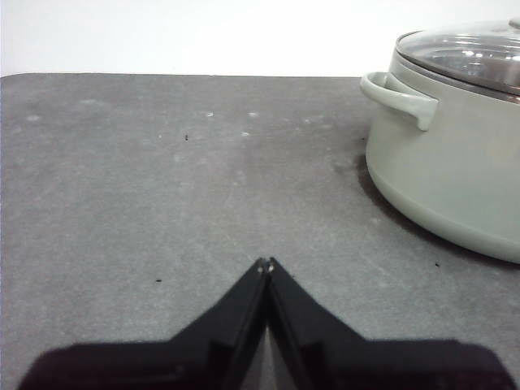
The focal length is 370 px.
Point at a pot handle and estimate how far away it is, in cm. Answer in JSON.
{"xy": [419, 106], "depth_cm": 26.9}
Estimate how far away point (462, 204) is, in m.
0.275
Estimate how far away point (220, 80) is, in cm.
69.8
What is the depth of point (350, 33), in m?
0.713
